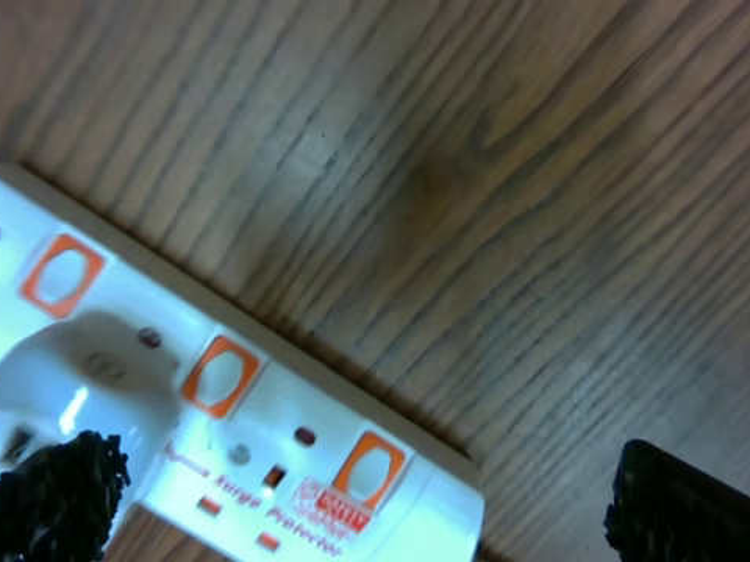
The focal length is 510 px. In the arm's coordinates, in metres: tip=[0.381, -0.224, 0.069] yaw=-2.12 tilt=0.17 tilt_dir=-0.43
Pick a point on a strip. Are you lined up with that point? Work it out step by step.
Strip: at (363, 508)
Where the gripper would land: (377, 327)
Gap right in the image ≈ -0.004 m
Gap up in the image ≈ -0.051 m
Image right, in the arm's axes = (cos(yaw), sin(yaw)) = (cos(-2.12), sin(-2.12)) = (-0.522, -0.853)
Image up, in the arm's axes = (-sin(yaw), cos(yaw)) = (0.853, -0.522)
Move = gap right · image right + gap up · image up = -0.004 · (-0.522, -0.853) + (-0.051) · (0.853, -0.522) = (-0.041, 0.030) m
Target = tip + move = (0.381, -0.224) + (-0.041, 0.030) = (0.340, -0.194) m
Length of the move = √((-0.041)² + 0.030²) = 0.051 m
Lined up (within 0.02 m)? 0.051 ≥ 0.02, so no
